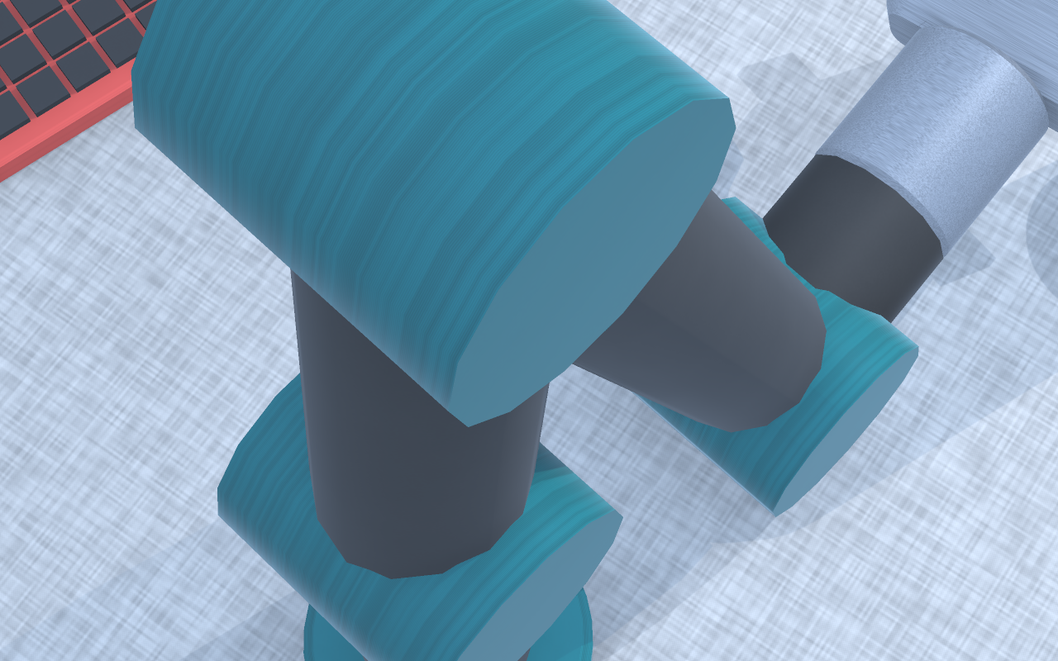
farther one between the spot at x=733, y=413 and the spot at x=226, y=220: spot at x=226, y=220
the spot at x=226, y=220 / the spot at x=960, y=102 distance (m): 0.29
depth reading for the spot at x=793, y=355 (m): 0.60
measured distance the spot at x=896, y=368 to the spot at x=793, y=355 (m): 0.08
distance from the spot at x=733, y=413 to the spot at x=311, y=517 (m): 0.15
